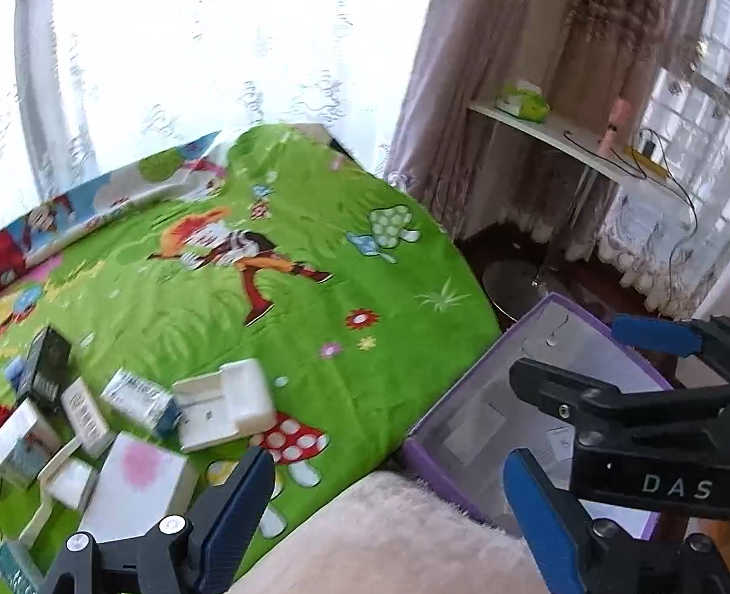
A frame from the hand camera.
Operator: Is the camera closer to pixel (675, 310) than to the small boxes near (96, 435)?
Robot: No.
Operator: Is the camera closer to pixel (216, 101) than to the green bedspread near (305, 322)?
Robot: No.
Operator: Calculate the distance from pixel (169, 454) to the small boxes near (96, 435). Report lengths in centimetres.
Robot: 8.8 centimetres.
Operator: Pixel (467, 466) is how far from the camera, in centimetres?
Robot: 32.7 centimetres.
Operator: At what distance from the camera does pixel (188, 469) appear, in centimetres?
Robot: 21.6 centimetres.
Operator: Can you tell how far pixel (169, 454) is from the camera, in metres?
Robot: 0.214 metres.
